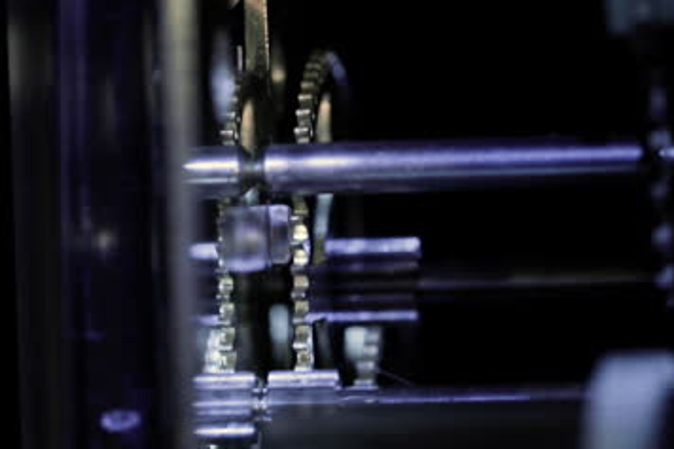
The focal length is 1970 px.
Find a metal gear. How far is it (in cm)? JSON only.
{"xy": [301, 213], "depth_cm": 19.8}
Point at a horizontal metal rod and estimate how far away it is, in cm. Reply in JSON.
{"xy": [440, 165], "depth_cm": 17.7}
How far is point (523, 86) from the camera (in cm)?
22.2
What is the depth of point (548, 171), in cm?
17.7
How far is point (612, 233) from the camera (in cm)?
21.9
